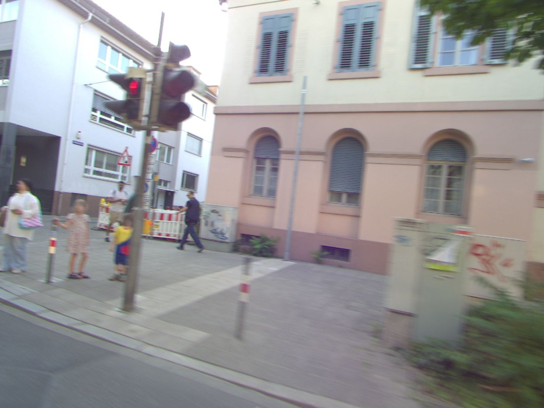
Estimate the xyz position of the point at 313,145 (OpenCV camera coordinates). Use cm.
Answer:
(126, -169, 1013)

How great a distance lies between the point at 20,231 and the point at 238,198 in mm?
6305

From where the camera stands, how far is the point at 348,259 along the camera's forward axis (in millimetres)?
9587

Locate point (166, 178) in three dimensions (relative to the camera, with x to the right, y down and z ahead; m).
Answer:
(-8.11, -1.86, 25.99)

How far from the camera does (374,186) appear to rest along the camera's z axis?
9.35 metres

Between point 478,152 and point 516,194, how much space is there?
1332 millimetres

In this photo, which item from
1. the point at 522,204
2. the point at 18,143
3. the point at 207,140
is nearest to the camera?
the point at 522,204

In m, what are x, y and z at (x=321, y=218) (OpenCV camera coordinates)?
(1.50, 0.42, 10.18)

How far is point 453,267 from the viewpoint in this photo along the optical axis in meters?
3.71

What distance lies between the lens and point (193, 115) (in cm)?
445

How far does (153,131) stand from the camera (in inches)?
180

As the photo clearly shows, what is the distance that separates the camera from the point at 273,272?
8.21 meters

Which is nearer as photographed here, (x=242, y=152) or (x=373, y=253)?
(x=373, y=253)

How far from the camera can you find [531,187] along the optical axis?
7.97m

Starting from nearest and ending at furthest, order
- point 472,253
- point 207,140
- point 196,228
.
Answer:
point 472,253 → point 196,228 → point 207,140

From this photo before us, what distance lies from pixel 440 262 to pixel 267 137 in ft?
26.6

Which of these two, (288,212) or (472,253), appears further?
(288,212)

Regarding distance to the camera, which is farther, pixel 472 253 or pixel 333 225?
pixel 333 225

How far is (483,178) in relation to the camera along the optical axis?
8393mm

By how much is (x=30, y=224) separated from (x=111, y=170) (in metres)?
19.6

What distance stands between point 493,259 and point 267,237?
6096 mm

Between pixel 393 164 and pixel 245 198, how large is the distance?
4.74 metres

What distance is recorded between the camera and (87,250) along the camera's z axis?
5665 millimetres
